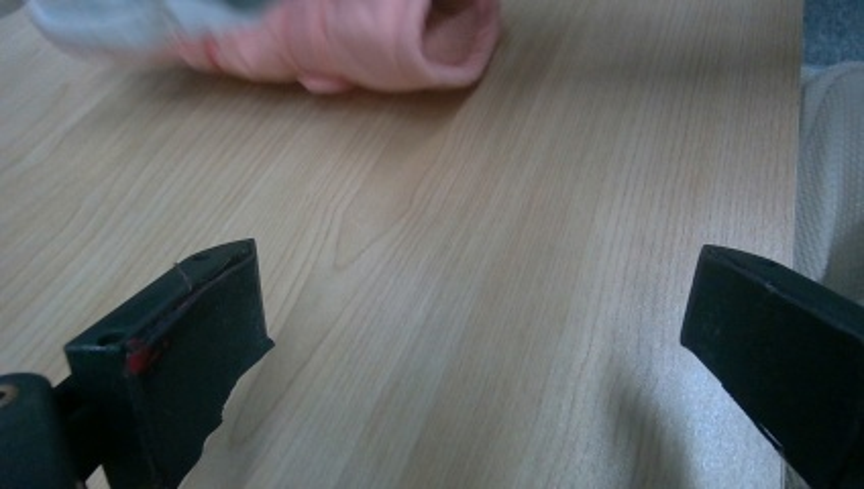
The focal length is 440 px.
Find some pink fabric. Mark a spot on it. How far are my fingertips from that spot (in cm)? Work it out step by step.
Where the fingertips would meet: at (469, 274), depth ≈ 11.4 cm
Pink fabric: at (380, 45), depth ≈ 15.7 cm
Forward = object depth - fingertip depth = 15.7 - 11.4 = 4.3 cm
Right of the fingertips ≈ -2.8 cm
Down from the fingertips ≈ -7.8 cm
Distance = √(forward² + right² + down²) = √(4.3² + (-2.8)² + (-7.8)²) = 9.3 cm
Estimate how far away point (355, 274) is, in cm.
14.6
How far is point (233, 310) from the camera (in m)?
0.08
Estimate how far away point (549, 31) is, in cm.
20.3
